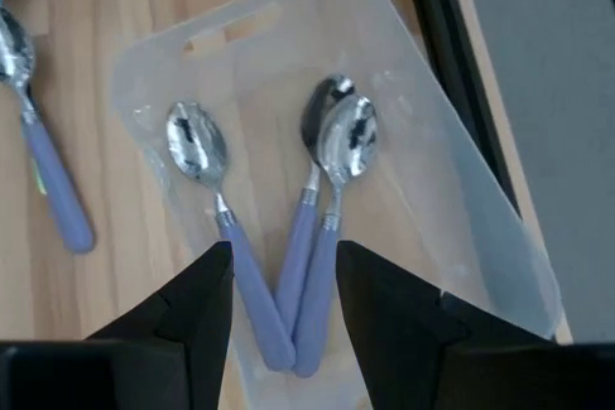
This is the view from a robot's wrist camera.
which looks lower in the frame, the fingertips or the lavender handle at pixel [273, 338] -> The lavender handle at pixel [273, 338].
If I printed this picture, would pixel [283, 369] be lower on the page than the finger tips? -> Yes.
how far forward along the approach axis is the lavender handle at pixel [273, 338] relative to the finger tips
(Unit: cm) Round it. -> 9cm.
